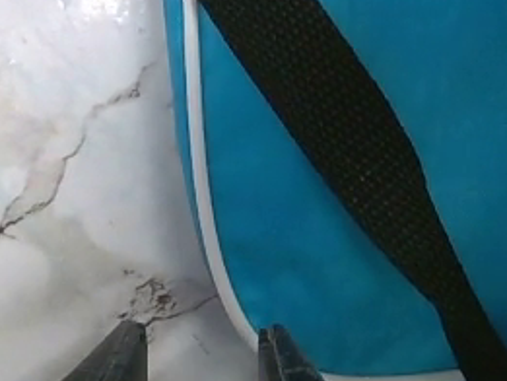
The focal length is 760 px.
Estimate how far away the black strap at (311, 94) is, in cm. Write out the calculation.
Physical size ≈ 1.9 cm
Opposite edges: (278, 118), (358, 62)
Apparent size = √((358 − 278)² + (118 − 62)²) = 98 px
Distance from the camera = focal length × physical size / apparent size = 760 × 1.9 / 98 = 14.7 cm
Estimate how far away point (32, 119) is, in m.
0.170
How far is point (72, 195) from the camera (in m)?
0.174
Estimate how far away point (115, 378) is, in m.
0.113
